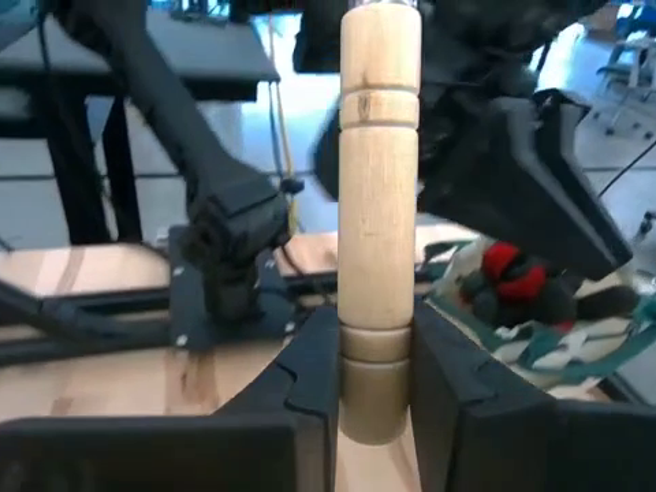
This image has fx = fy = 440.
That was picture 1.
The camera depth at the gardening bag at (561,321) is 31.5 cm.
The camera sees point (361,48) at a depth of 9.1 cm.
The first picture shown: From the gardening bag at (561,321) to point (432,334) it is 27.2 cm.
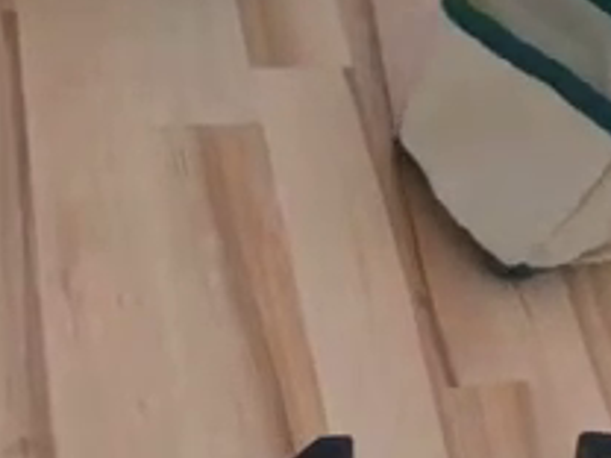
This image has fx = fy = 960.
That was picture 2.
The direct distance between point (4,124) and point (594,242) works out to 22.8 cm.
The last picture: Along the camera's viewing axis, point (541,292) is 38.7 cm out.
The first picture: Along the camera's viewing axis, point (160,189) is 245.1 cm out.
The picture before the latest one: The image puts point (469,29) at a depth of 19.3 cm.
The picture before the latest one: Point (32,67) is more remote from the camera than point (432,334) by 61.3 cm.
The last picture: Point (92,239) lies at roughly 36.1 cm from the camera.
